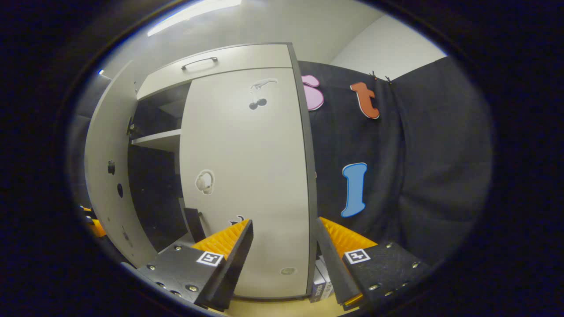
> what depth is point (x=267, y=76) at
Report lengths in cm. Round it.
approx. 27 centimetres
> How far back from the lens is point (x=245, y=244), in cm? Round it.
approx. 11 centimetres
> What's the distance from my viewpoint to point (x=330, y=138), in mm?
approx. 600 millimetres
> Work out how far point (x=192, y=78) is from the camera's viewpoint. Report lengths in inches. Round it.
approx. 10 inches
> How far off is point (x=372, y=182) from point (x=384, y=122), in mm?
approx. 396 millimetres
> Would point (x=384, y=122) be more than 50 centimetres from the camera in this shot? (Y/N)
Y
